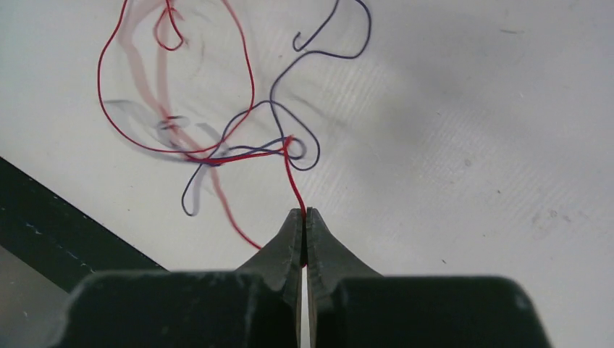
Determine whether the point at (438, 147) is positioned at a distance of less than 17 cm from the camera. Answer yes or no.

No.

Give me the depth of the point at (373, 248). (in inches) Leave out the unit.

10.7

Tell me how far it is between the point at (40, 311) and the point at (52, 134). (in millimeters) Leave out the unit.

277

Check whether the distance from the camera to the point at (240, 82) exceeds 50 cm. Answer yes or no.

No.

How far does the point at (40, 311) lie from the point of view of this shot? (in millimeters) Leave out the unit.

441

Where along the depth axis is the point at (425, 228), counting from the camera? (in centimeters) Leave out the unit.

25.4

